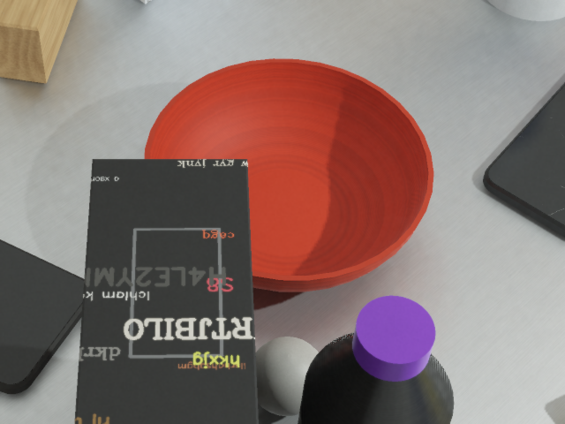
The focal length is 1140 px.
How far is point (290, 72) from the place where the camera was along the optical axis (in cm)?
67.9

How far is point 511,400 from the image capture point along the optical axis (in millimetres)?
599

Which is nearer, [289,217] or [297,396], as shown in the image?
[297,396]

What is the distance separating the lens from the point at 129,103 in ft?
2.339

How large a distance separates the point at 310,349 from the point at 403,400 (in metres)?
0.137

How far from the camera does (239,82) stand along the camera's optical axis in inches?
26.63

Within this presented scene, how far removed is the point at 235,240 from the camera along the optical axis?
0.436 metres

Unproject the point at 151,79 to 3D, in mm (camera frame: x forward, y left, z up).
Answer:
(727, 83, 84)

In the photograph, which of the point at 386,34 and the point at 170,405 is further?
the point at 386,34

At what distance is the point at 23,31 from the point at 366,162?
220mm

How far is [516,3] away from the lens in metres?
0.776

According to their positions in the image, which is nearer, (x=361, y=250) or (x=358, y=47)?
(x=361, y=250)

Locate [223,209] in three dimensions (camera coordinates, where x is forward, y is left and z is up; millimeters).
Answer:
(445, 23, 1)

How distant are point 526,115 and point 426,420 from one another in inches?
13.01

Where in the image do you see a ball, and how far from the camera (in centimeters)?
(282, 374), 55.8 centimeters

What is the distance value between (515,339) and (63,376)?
0.243 metres

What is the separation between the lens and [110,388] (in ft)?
1.293

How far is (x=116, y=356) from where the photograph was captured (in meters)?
0.402
